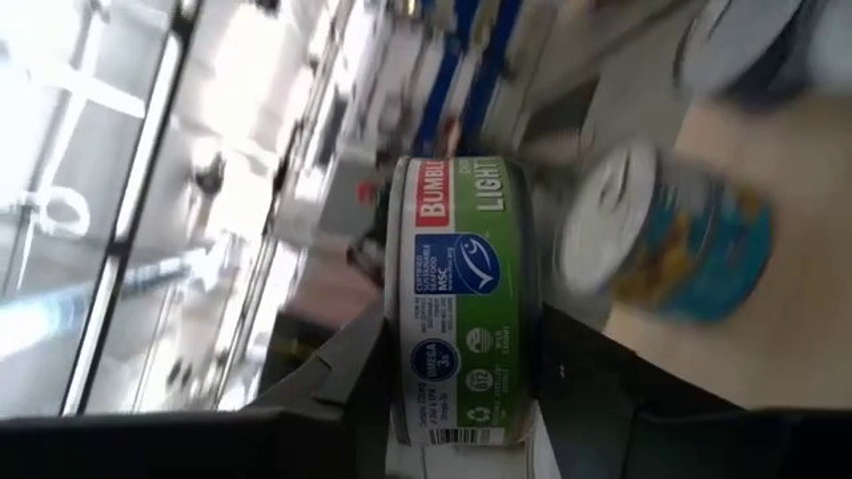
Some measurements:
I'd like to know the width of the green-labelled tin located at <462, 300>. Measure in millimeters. Roughly 31mm
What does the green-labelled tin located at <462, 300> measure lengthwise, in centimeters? Roughly 6.9cm
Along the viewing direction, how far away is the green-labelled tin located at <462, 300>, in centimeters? Roughly 8.9cm
